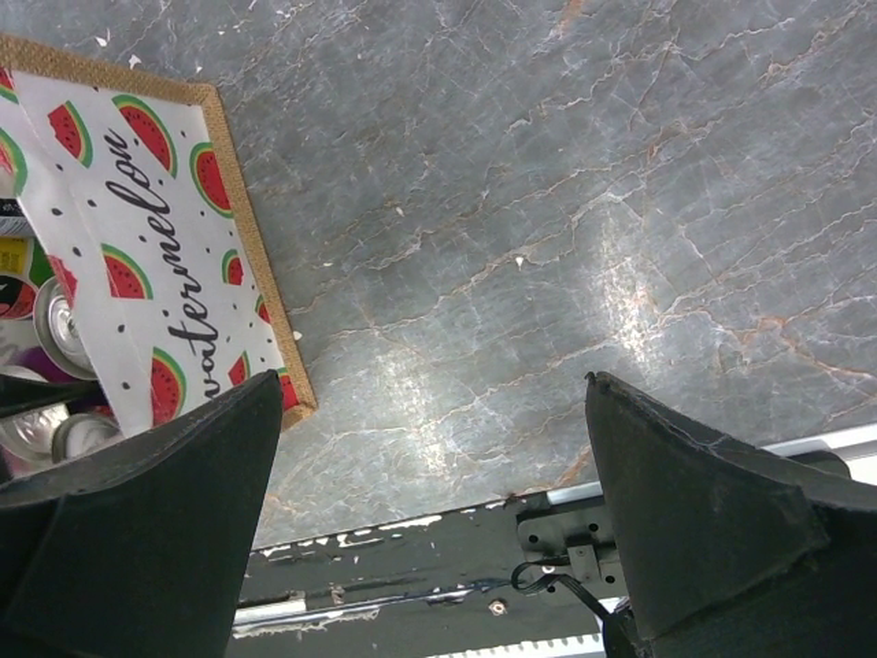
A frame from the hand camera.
### how much left or right till im lined up with the beverage can @ (52, 314)
Measure in cm. Don't use digits.
left nineteen centimetres

### With 3.7 centimetres more along my pointing direction, would I still be short of the beverage can @ (52, 314)? Write 1 for yes and 0 for no.
1

